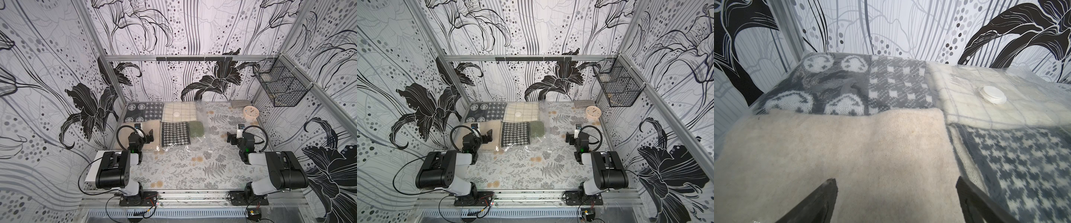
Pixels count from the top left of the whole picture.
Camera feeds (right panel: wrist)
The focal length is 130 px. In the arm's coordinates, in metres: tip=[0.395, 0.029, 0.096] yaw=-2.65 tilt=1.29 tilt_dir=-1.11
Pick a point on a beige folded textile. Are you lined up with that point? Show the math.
Beige folded textile: pixel (849, 147)
Going straight down, the gripper lands at: (890, 199)
Gap right in the picture ≈ -0.052 m
Gap up in the picture ≈ 0.051 m
Picture right, in the arm's axes = (cos(yaw), sin(yaw)) = (cos(-2.65), sin(-2.65)) = (-0.882, -0.472)
Picture up, in the arm's axes = (-sin(yaw), cos(yaw)) = (0.472, -0.882)
Move = gap right × picture right + gap up × picture up = -0.052 × (-0.882, -0.472) + 0.051 × (0.472, -0.882) = (0.070, -0.020) m
New position = tip + move = (0.395, 0.029) + (0.070, -0.020) = (0.465, 0.009) m
Distance to move = √(0.070² + (-0.020)²) = 0.073 m
Lined up (within 0.02 m)? 0.073 ≥ 0.02, so no
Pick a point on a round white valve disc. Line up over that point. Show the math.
Round white valve disc: pixel (993, 94)
Going straight down, the gripper lands at: (890, 199)
Gap right in the picture ≈ 0.200 m
Gap up in the picture ≈ 0.170 m
Picture right, in the arm's axes = (cos(yaw), sin(yaw)) = (cos(-2.65), sin(-2.65)) = (-0.882, -0.472)
Picture up, in the arm's axes = (-sin(yaw), cos(yaw)) = (0.472, -0.882)
Move = gap right × picture right + gap up × picture up = 0.200 × (-0.882, -0.472) + 0.170 × (0.472, -0.882) = (-0.096, -0.244) m
New position = tip + move = (0.395, 0.029) + (-0.096, -0.244) = (0.299, -0.215) m
Distance to move = √((-0.096)² + (-0.244)²) = 0.262 m
Lined up before moving (within 0.02 m)? 0.262 ≥ 0.02, so no
